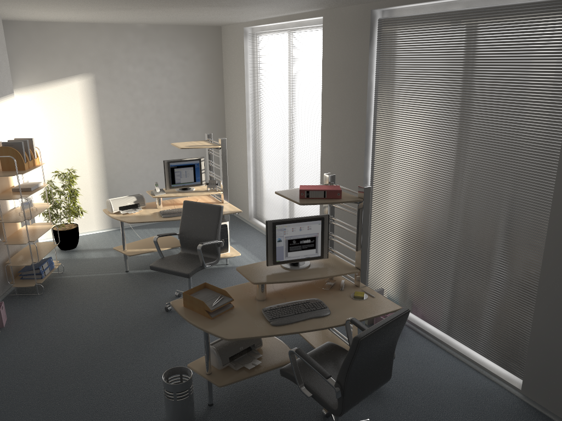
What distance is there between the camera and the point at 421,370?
4065 mm

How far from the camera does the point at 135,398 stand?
12.3ft

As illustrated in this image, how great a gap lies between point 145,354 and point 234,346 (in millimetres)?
1073

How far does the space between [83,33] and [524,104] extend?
18.7ft

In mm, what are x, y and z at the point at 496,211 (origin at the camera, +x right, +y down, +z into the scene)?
(1667, 11, 3756)

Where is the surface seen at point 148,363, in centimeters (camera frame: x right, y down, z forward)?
(-114, 132, 418)

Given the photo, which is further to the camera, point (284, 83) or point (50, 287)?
point (284, 83)

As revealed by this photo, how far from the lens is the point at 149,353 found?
4.32 metres

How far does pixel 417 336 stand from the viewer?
14.9ft

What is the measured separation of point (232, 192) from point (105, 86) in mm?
2552

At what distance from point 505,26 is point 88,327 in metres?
4.45

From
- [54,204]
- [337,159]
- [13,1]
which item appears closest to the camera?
[13,1]

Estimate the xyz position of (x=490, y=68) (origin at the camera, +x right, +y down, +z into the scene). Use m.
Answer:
(1.56, -1.06, 3.61)

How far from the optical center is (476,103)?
12.4ft

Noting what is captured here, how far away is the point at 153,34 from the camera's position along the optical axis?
23.2 ft

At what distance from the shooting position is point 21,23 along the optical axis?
6251 mm

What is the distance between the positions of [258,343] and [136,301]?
1978 mm

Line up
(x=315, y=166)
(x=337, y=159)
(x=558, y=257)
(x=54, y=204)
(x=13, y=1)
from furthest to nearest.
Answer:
(x=54, y=204), (x=315, y=166), (x=337, y=159), (x=13, y=1), (x=558, y=257)

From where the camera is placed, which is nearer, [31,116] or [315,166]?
[315,166]

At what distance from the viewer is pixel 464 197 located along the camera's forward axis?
4013 millimetres

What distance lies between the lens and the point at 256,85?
694 centimetres

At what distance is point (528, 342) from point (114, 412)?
315 centimetres

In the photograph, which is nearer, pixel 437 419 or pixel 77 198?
pixel 437 419
